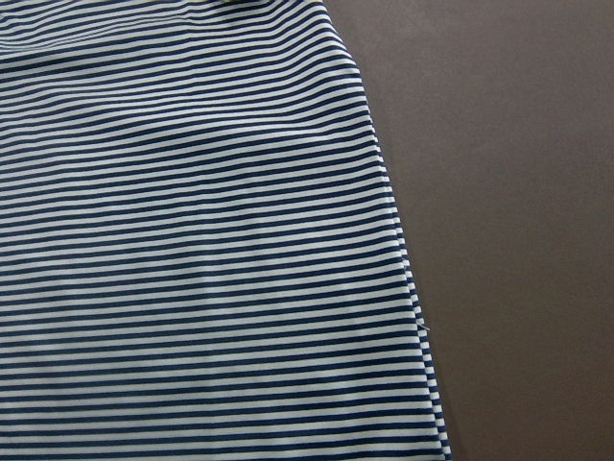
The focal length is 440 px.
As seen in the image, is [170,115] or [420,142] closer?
[420,142]

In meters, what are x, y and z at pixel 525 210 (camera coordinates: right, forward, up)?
(0.121, 0.247, 0.010)

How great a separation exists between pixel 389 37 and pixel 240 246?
0.16 metres

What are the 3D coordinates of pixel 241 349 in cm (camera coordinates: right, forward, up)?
(-3.7, 24.5, -6.6)

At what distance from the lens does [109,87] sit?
30.2cm

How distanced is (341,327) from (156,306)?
0.11m

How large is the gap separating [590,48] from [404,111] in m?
0.12

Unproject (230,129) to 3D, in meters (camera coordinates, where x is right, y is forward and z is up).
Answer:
(-0.048, 0.276, 0.062)

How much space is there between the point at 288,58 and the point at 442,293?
17.3 centimetres

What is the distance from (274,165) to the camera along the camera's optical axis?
26.7 cm

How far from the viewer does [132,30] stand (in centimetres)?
30.7

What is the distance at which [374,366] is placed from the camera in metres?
0.23

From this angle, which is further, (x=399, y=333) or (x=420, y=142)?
(x=420, y=142)

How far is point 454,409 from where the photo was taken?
0.23 m

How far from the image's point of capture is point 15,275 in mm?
274

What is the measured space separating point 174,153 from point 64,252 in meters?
0.09

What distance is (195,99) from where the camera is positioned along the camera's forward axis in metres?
0.29

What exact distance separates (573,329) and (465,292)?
56 millimetres

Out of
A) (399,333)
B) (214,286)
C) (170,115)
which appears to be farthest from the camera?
(170,115)

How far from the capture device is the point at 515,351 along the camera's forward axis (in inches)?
9.12

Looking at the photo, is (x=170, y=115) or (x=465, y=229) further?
(x=170, y=115)

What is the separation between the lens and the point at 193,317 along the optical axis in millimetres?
252

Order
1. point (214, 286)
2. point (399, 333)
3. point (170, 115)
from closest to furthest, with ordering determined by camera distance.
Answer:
point (399, 333), point (214, 286), point (170, 115)
